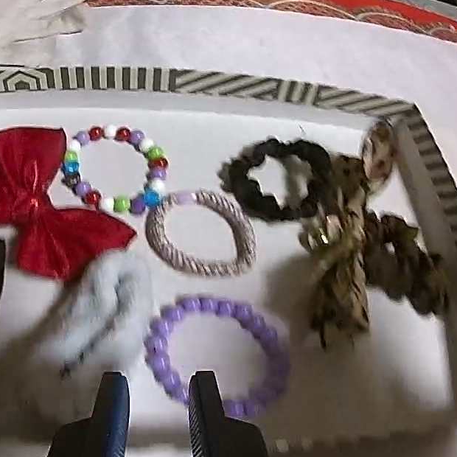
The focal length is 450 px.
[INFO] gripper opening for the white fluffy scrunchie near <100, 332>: 3.9 cm.
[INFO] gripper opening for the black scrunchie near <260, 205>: 6.3 cm.
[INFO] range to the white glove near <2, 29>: 34.1 cm.
